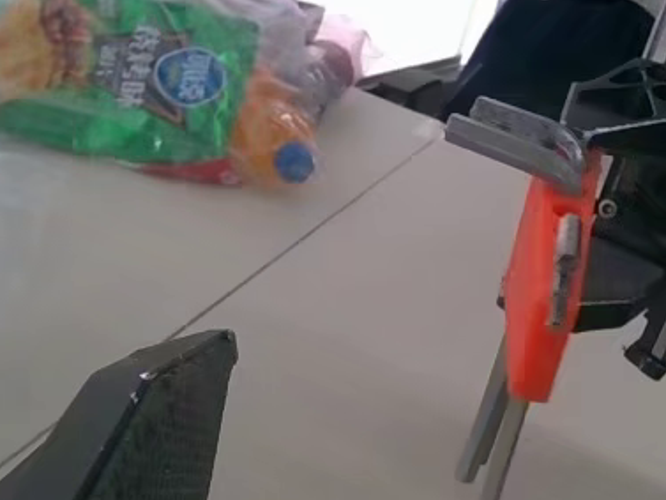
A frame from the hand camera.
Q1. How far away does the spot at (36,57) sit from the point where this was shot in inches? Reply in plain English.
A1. 21.0 in, roughly.

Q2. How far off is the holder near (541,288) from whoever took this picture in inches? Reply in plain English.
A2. 4.6 in or so.

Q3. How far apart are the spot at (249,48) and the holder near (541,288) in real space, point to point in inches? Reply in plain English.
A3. About 19.9 in.

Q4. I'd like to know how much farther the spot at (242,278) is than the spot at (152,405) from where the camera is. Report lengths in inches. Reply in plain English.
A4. 14.2 in.

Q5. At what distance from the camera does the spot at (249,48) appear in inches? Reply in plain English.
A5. Roughly 22.9 in from the viewpoint.

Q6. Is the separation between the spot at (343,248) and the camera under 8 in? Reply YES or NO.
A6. NO

